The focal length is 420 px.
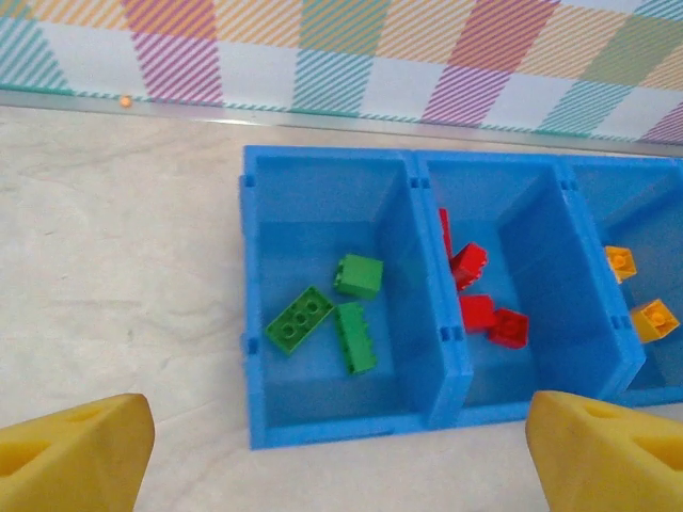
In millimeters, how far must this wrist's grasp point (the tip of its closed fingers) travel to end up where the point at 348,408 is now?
312

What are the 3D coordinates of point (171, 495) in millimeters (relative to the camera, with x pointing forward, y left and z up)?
(338, 134, -194)

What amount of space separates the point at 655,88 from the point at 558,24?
0.201 m

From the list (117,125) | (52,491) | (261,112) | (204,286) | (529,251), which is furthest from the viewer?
(261,112)

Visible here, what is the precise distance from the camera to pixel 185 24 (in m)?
0.428

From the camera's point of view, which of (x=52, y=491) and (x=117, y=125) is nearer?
(x=52, y=491)

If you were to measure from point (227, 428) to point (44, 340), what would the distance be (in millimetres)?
181

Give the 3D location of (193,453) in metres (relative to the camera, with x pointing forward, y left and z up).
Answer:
(0.353, 0.120, -0.167)

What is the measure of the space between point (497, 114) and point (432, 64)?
0.137 metres

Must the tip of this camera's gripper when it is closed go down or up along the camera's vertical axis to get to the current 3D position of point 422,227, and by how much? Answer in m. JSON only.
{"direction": "up", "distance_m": 0.060}

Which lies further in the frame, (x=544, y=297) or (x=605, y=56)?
(x=605, y=56)

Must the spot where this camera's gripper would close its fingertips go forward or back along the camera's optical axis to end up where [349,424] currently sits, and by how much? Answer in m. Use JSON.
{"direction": "forward", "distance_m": 0.238}

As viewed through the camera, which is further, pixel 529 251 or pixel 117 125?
pixel 117 125

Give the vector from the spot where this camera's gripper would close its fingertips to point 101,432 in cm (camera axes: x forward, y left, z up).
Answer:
(-1.8, 4.3, 0.4)

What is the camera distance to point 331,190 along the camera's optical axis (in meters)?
0.408

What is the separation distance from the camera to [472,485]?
379 millimetres

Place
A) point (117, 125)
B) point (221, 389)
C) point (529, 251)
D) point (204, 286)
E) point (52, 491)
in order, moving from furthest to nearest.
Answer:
1. point (117, 125)
2. point (529, 251)
3. point (204, 286)
4. point (221, 389)
5. point (52, 491)

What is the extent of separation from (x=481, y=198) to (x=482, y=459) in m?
0.261

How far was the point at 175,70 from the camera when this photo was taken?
18.86 inches

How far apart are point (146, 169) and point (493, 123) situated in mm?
457

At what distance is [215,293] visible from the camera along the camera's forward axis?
1.351 ft

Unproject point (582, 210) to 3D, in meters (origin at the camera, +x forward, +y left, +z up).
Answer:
(0.390, -0.231, 0.044)

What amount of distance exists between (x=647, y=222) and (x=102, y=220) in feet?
1.948

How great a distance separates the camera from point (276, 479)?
1.165 feet

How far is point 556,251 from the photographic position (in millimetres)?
403

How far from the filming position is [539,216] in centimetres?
42.6

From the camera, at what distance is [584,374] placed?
37.0cm
